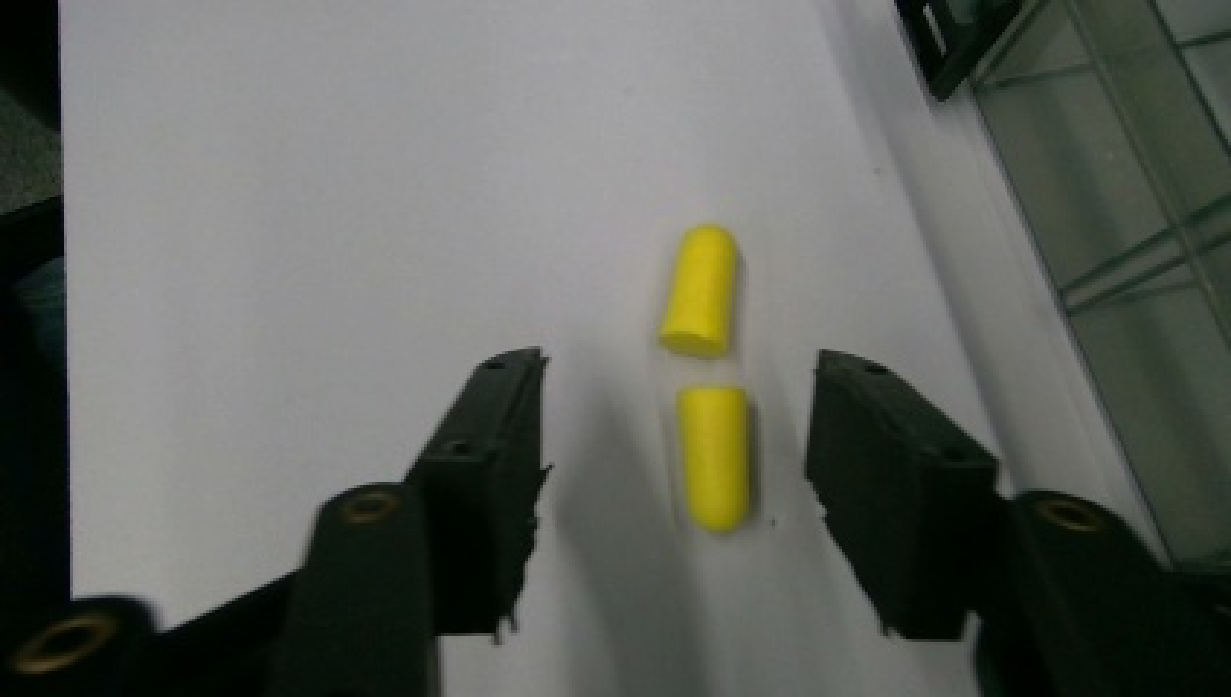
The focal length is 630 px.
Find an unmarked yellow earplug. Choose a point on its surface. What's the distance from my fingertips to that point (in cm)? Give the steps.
Where the fingertips would meet: at (664, 385), depth ≈ 11.2 cm
Unmarked yellow earplug: at (715, 460), depth ≈ 10.7 cm
Ahead = object depth − fingertip depth = 10.7 − 11.2 = -0.5 cm
Right of the fingertips ≈ 0.8 cm
Down from the fingertips ≈ 1.2 cm
Distance = √(ahead² + right² + down²) = √((-0.5)² + 0.8² + 1.2²) = 1.5 cm
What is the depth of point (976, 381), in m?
0.118
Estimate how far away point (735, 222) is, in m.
0.129
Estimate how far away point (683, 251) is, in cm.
11.9
